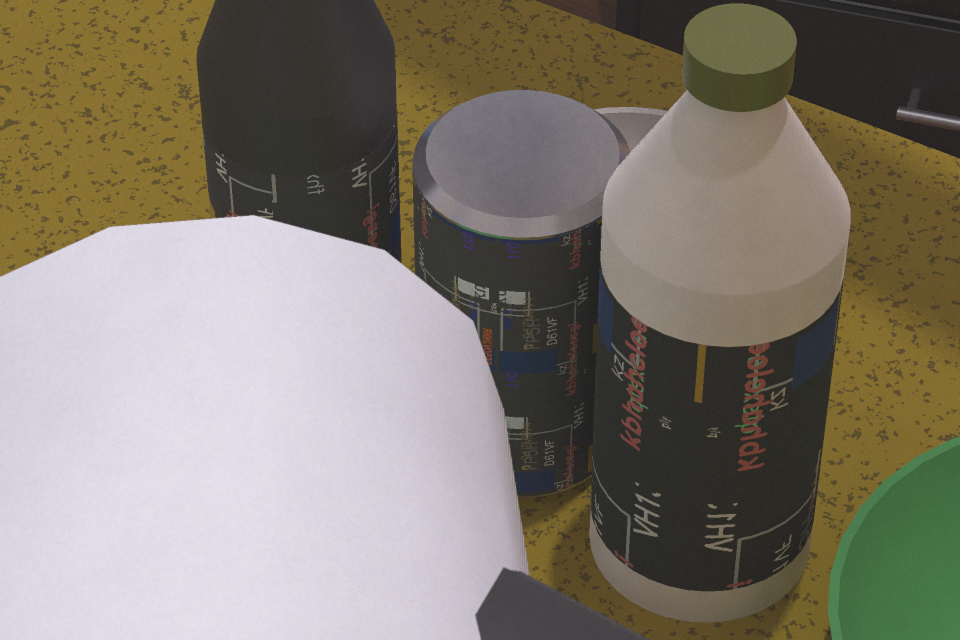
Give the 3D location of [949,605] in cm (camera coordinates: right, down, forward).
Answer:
(14.4, 8.8, 86.2)

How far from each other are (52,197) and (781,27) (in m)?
0.347

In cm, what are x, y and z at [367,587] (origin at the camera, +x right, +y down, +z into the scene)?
(-1.5, 3.5, 36.5)

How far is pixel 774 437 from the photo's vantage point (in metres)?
0.814

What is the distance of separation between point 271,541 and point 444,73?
0.703 meters

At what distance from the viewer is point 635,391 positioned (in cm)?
81.0

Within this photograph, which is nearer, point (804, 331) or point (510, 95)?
point (804, 331)

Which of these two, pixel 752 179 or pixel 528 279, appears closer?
pixel 752 179

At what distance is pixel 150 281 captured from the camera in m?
0.398

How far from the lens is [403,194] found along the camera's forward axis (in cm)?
100.7

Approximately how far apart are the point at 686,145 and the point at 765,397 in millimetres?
83

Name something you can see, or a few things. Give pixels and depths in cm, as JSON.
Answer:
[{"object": "bottle", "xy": [716, 334], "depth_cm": 77.9}]

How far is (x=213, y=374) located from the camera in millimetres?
385

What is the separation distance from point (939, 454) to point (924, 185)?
0.170 m

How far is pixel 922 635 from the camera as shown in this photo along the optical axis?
0.852 m

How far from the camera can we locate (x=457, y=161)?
32.91 inches

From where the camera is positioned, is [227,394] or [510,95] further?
[510,95]

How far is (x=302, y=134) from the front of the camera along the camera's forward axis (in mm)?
830
